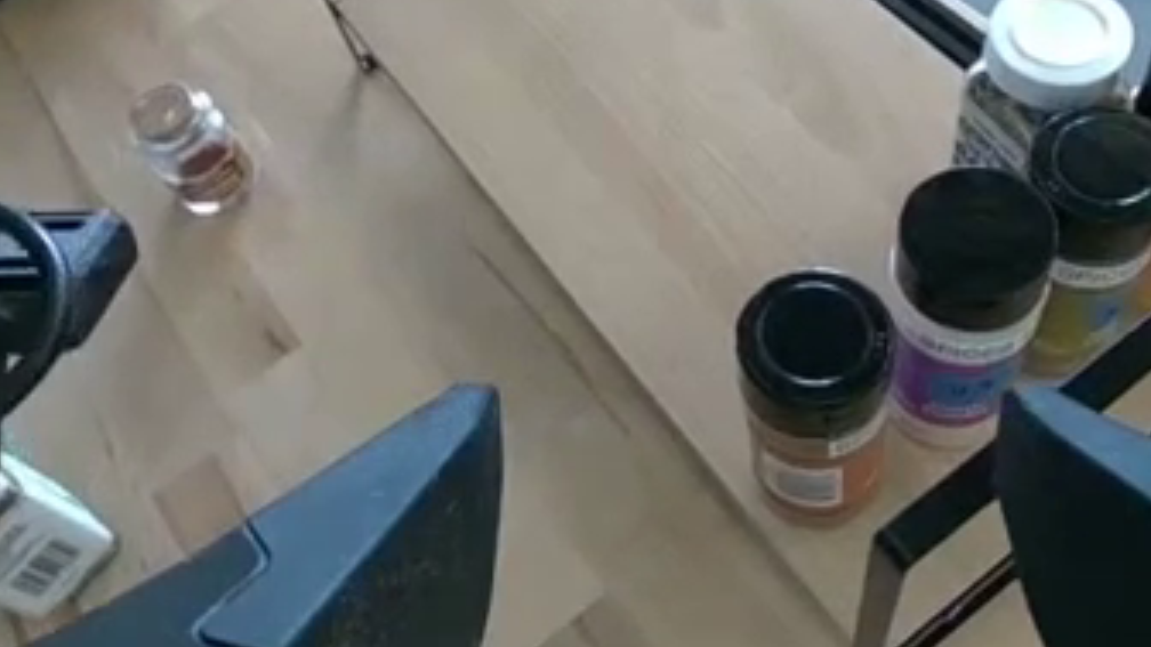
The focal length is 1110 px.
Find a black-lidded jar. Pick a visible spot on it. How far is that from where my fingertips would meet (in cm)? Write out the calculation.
Where the fingertips would meet: at (760, 430), depth ≈ 10.9 cm
Black-lidded jar: at (978, 224), depth ≈ 31.7 cm
Forward = object depth - fingertip depth = 31.7 - 10.9 = 20.8 cm
Right of the fingertips ≈ 8.2 cm
Down from the fingertips ≈ -2.3 cm
Straight-line distance = √(forward² + right² + down²) = √(20.8² + 8.2² + (-2.3)²) = 22.5 cm
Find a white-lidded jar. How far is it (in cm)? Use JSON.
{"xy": [8, 542], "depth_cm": 41.6}
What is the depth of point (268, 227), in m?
0.547
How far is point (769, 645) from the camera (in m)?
0.411
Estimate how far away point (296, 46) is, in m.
0.613
